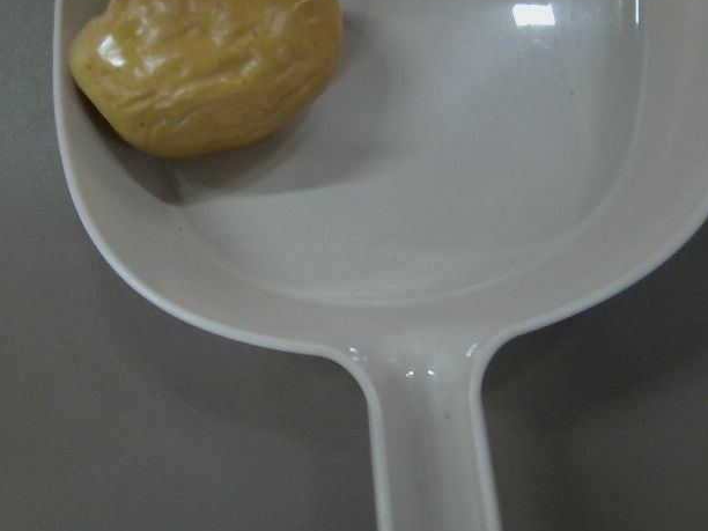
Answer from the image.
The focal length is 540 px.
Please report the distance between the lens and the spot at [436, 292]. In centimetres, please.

20.5 centimetres

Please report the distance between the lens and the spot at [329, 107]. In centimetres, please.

21.5 centimetres

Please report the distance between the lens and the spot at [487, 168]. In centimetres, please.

20.8 centimetres

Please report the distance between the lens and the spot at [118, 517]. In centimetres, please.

21.1 centimetres

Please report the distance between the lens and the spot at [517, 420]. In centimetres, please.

20.3 centimetres

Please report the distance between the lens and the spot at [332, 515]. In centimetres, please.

20.4 centimetres

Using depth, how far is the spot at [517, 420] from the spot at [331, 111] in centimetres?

13.9 centimetres

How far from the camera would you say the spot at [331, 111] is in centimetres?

21.4 centimetres

